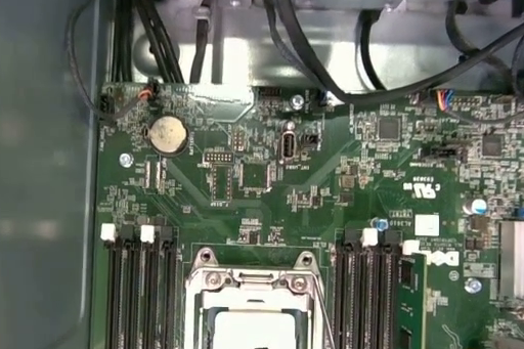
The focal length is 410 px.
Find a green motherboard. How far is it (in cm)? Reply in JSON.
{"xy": [397, 192], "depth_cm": 22.5}
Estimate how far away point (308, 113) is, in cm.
22.7
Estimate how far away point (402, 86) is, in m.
0.220
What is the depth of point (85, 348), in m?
0.222
